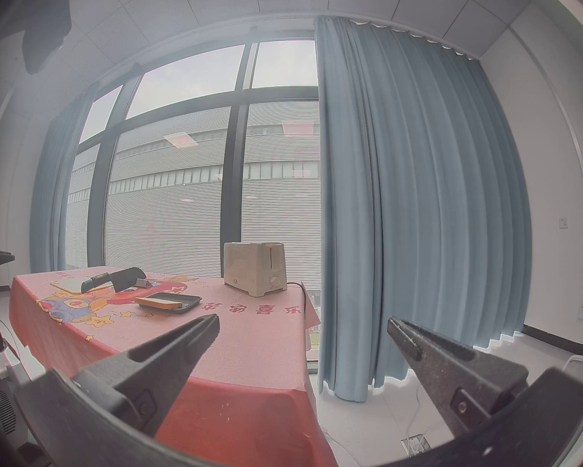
Is the point at (283, 112) in front of the point at (461, 241), as seen from the camera? Answer: no
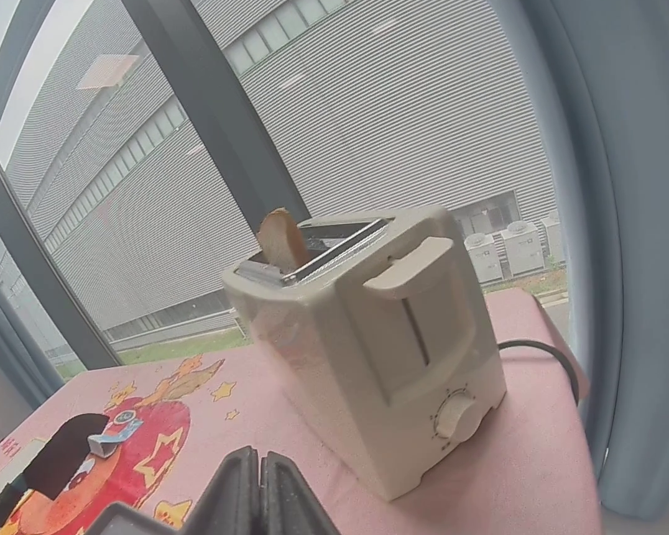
Is the point at (27, 223) in front of the point at (74, 26), as seen from the camera? Answer: no
